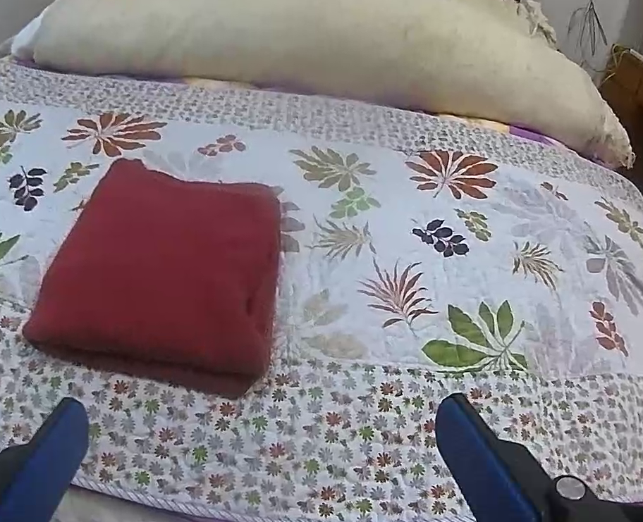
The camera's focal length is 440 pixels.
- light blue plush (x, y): Light blue plush not visible
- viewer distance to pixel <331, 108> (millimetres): 840
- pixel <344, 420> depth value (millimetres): 364
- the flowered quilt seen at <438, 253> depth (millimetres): 541
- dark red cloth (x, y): <167, 271>
